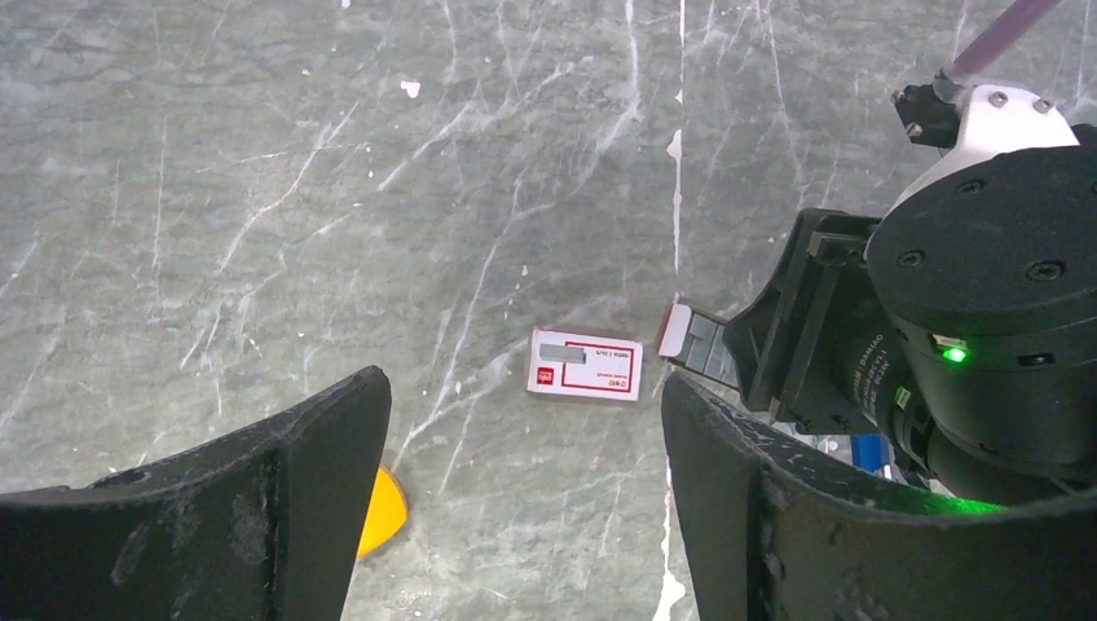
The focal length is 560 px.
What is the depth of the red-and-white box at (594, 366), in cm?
34.3
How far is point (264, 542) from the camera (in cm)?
8.4
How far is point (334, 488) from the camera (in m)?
0.111
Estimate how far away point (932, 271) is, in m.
0.129
